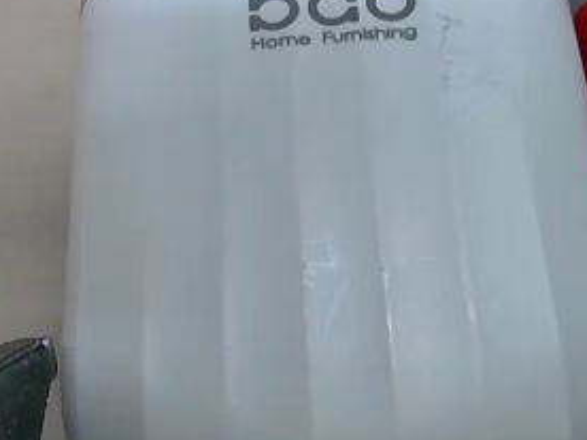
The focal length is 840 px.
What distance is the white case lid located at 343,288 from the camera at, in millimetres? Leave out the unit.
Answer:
80
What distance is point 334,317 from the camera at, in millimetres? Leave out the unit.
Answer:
78
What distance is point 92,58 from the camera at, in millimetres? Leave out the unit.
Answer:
102
